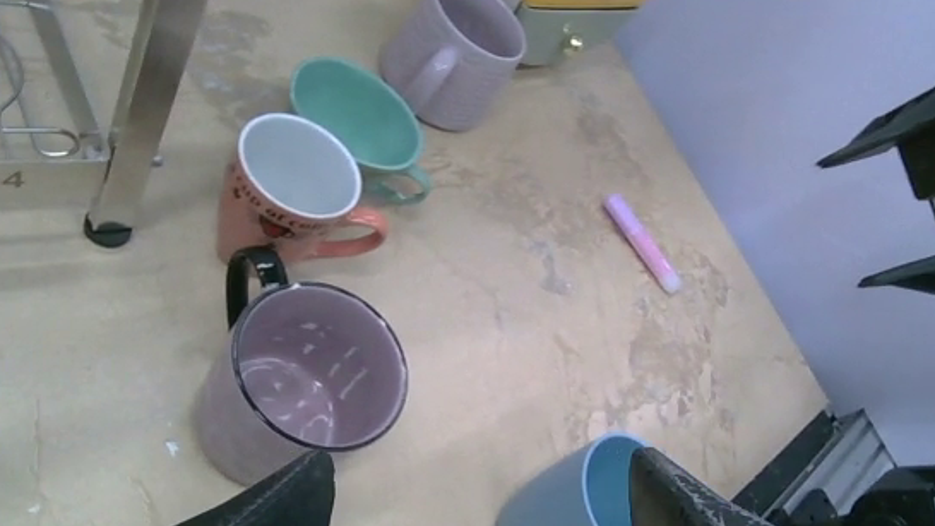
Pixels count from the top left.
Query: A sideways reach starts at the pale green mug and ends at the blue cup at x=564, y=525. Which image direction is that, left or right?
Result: Right.
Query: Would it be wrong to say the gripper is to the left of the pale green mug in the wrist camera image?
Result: Yes.
